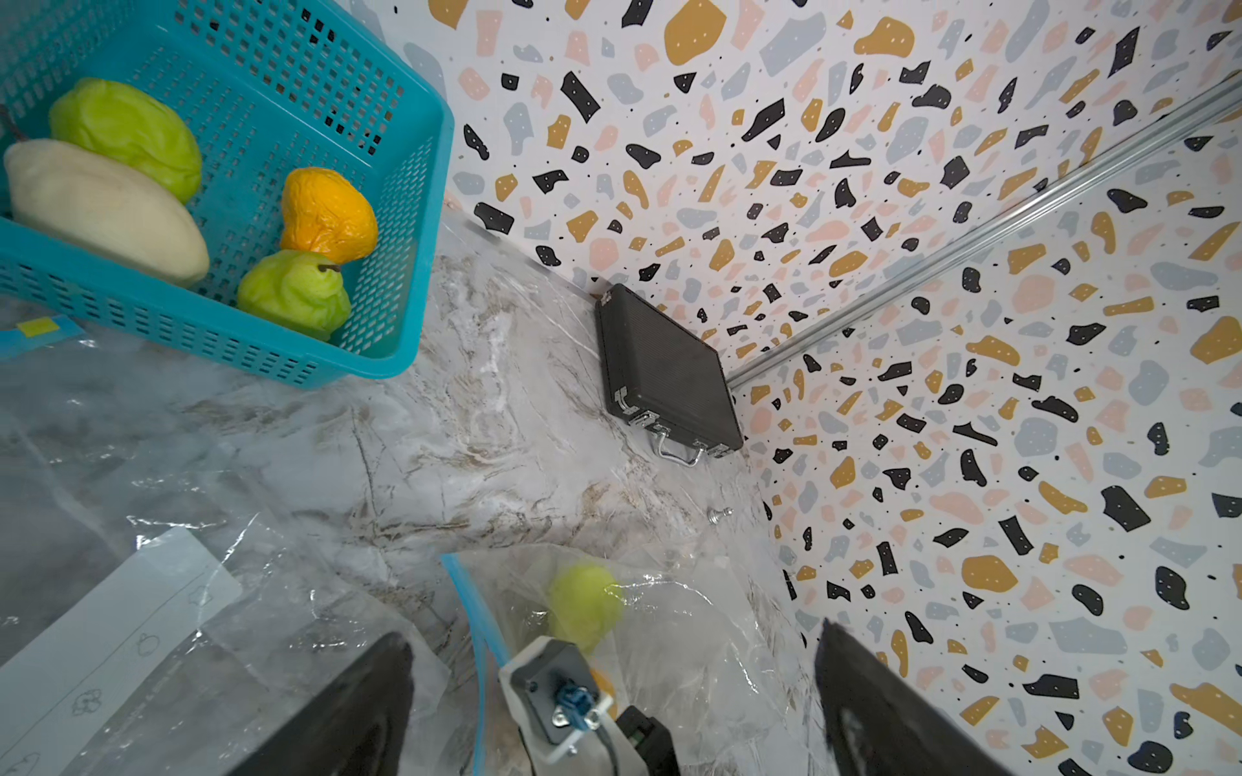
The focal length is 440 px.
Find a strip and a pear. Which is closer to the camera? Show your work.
Strip: at (477, 610), depth ≈ 35.4 cm
Pear: at (583, 606), depth ≈ 43.5 cm
Depths: 35.4 < 43.5
Closer to the camera: strip
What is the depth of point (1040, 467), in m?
0.676
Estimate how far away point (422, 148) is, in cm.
45.2
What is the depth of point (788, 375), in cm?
98.4
